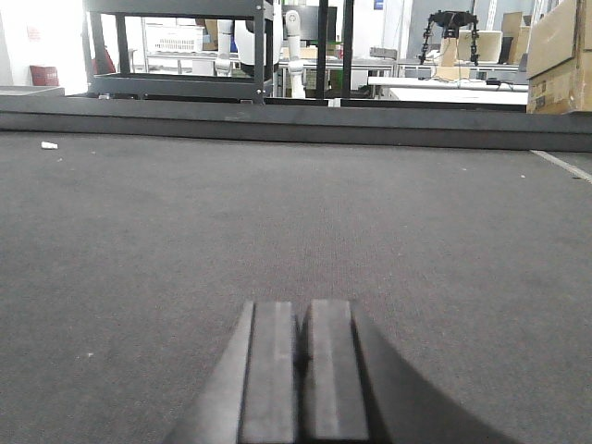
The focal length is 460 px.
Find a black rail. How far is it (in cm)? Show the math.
Pixel: (278, 115)
Opposite edges: (295, 142), (296, 107)
Apparent size = √((296 − 295)² + (142 − 107)²) = 35 px
Physical size ≈ 7.6 cm
Distance from the camera = focal length × physical size ÷ apparent size = 460 × 7.6 ÷ 35 = 99.9 cm
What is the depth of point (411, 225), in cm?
59.0
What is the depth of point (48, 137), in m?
1.03
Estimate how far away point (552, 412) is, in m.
0.30
